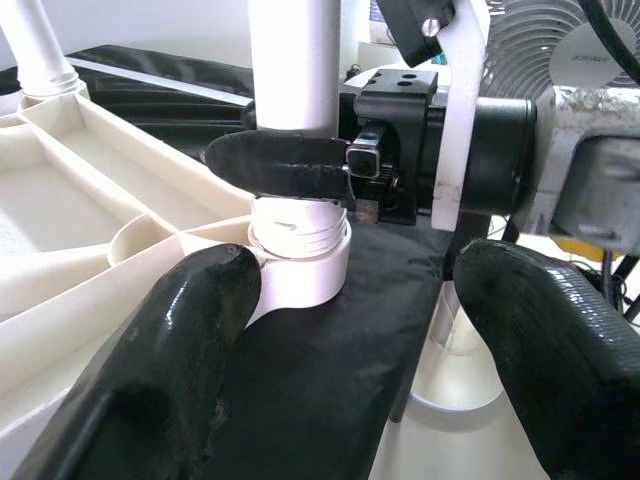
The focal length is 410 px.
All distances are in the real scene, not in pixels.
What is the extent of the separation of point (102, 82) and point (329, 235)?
54.7cm

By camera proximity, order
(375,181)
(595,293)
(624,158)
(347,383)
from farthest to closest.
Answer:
(347,383)
(375,181)
(624,158)
(595,293)

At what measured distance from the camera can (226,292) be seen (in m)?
0.078

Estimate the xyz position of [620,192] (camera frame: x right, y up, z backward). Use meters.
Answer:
(0.085, 0.013, -0.111)

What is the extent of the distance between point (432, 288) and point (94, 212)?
23.6 centimetres

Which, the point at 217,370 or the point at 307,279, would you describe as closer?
the point at 217,370

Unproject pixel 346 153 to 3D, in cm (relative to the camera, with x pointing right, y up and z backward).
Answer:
(0.8, 3.0, -13.8)

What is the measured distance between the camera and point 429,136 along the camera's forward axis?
0.446ft

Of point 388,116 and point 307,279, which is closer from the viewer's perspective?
point 388,116

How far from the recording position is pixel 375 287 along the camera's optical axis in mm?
254

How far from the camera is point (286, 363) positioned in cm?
21.2

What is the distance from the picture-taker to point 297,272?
21.1 centimetres

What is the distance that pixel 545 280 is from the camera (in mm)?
69

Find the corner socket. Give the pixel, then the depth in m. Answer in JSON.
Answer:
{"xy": [301, 265], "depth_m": 0.206}

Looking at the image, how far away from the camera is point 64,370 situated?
17.2cm

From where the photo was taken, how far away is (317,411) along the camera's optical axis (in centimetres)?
19.0

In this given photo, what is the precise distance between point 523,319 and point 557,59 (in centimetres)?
42.1
